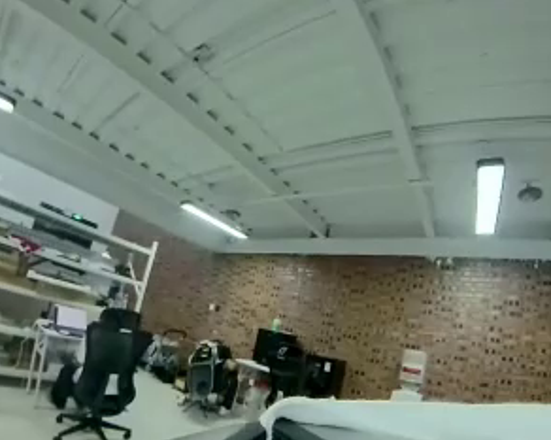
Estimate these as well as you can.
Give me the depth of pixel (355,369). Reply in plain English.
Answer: From the viewpoint of this photo, pixel (355,369) is 3.144 meters away.
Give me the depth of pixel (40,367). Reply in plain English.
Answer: From the viewpoint of this photo, pixel (40,367) is 1.844 meters away.
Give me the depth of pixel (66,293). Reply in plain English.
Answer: From the viewpoint of this photo, pixel (66,293) is 2.477 meters away.
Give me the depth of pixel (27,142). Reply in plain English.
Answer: From the viewpoint of this photo, pixel (27,142) is 2.702 meters away.
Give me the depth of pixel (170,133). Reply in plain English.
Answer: From the viewpoint of this photo, pixel (170,133) is 2.802 meters away.
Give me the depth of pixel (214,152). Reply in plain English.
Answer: From the viewpoint of this photo, pixel (214,152) is 3.015 meters away.
